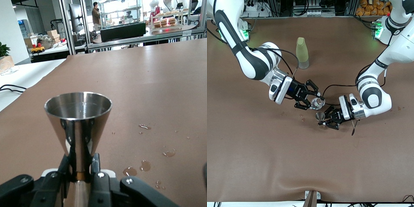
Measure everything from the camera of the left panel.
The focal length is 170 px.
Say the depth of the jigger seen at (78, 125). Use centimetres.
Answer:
About 9.9 centimetres.
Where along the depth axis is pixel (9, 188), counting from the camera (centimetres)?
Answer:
Close to 9.7 centimetres.
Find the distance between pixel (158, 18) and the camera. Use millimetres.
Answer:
It's about 2052 millimetres away.
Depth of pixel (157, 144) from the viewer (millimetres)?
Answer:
The depth is 325 millimetres.
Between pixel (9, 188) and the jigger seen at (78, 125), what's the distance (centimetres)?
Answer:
Roughly 5.7 centimetres.
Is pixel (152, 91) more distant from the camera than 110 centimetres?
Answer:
no
